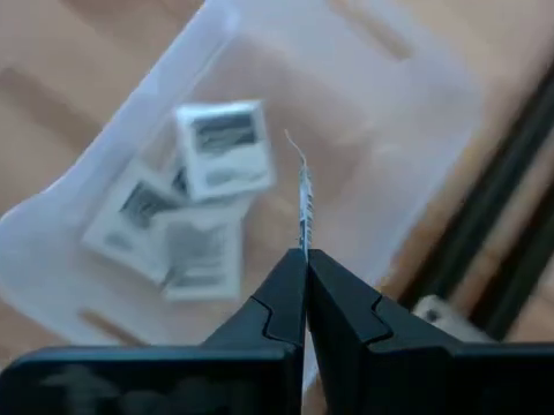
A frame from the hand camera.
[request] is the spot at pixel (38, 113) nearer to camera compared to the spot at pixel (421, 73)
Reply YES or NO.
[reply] YES
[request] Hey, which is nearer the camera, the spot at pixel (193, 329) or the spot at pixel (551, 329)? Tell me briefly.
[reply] The spot at pixel (193, 329).
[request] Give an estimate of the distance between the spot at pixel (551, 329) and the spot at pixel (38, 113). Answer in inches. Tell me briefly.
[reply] ~15.1 inches
